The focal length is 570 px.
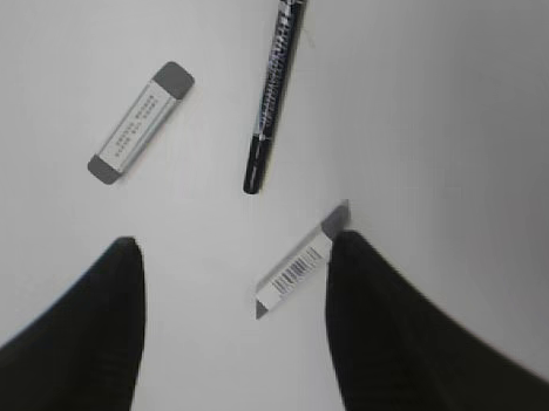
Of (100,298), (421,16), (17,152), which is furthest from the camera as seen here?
(17,152)

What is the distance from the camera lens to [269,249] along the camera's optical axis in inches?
11.09

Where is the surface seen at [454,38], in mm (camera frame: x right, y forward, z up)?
(80, 256, 75)

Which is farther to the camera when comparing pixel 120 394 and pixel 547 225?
pixel 547 225

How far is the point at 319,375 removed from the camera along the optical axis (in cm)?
29.5

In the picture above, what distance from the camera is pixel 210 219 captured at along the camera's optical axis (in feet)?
0.919

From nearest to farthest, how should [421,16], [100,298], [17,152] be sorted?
1. [100,298]
2. [421,16]
3. [17,152]

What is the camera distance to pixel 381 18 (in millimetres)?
256

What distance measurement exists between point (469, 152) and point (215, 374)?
0.164m

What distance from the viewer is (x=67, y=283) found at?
292 millimetres

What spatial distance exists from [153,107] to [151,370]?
0.135 meters

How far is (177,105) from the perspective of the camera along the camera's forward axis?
269mm

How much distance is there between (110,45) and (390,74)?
0.429 ft

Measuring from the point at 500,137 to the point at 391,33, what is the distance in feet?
0.222

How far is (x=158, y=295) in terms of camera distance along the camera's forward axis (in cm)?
29.0

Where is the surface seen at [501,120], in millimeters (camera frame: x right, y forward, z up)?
(101, 263, 39)

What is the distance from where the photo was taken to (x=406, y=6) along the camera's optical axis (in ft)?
0.835

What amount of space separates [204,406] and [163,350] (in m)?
0.036

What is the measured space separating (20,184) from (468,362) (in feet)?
0.839

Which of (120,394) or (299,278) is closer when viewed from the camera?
(120,394)

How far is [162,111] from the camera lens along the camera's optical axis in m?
0.260

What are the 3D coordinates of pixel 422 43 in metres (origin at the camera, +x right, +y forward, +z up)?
(0.066, 0.257, 0.072)
